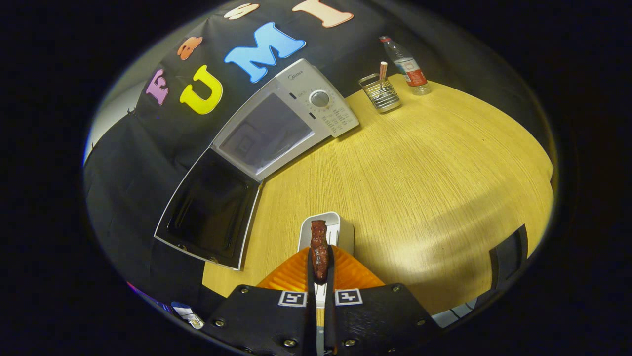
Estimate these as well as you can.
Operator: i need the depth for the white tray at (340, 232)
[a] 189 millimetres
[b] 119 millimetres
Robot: a
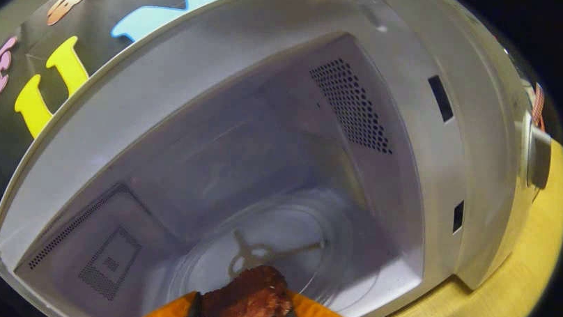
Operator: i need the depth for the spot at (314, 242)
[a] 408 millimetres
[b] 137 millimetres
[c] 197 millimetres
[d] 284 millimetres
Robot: c
